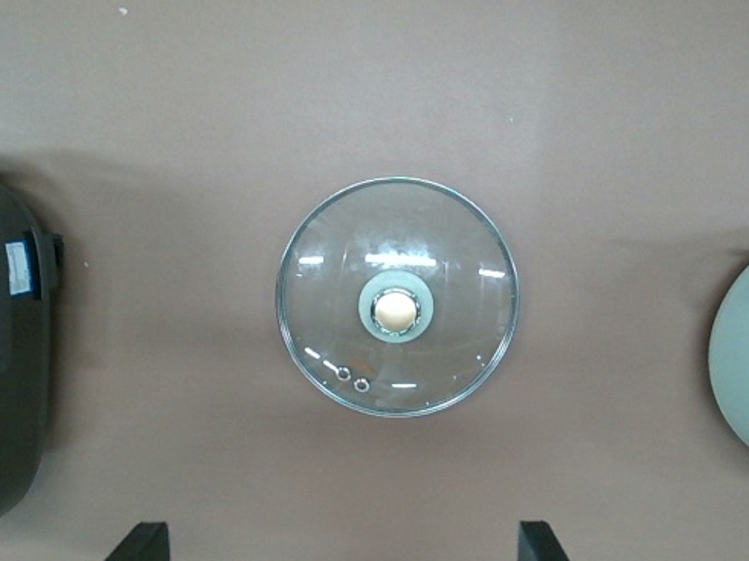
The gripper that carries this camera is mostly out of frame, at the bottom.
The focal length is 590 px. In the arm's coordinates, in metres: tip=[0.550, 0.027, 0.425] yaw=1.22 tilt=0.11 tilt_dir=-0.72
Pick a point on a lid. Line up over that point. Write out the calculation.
Lid: pixel (397, 285)
Where the gripper would land: (388, 300)
Gap right in the picture ~ 0.007 m
Gap up in the picture ~ 0.009 m
Picture right, in the arm's axes = (cos(yaw), sin(yaw)) = (cos(1.22), sin(1.22)) = (0.344, 0.939)
Picture up, in the arm's axes = (-sin(yaw), cos(yaw)) = (-0.939, 0.344)
Move = gap right * picture right + gap up * picture up = 0.007 * (0.344, 0.939) + 0.009 * (-0.939, 0.344) = (-0.006, 0.010) m
New position = tip + move = (0.550, 0.027) + (-0.006, 0.010) = (0.544, 0.037) m
Distance to move = sqrt((-0.006)**2 + 0.010**2) = 0.012 m
Lined up before the move (within 0.02 m)? 0.012 < 0.02, so yes
